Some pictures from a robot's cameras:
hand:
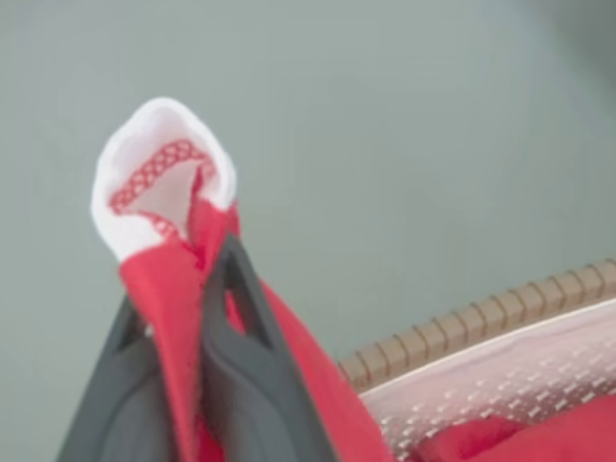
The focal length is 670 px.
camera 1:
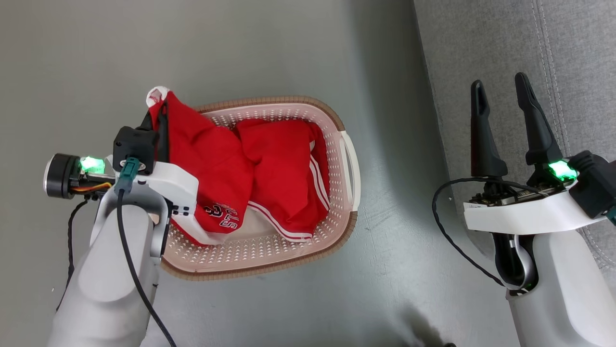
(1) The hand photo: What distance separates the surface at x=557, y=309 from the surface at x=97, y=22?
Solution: Roughly 15.8 in.
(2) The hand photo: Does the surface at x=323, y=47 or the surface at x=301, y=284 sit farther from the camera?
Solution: The surface at x=323, y=47, by depth.
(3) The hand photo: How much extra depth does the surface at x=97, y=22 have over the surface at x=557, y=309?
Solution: Estimated 10.4 in.
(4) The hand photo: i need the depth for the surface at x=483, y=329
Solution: 8.6 in or so.
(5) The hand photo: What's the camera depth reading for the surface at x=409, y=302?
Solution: The camera is 15.4 in from the surface at x=409, y=302.
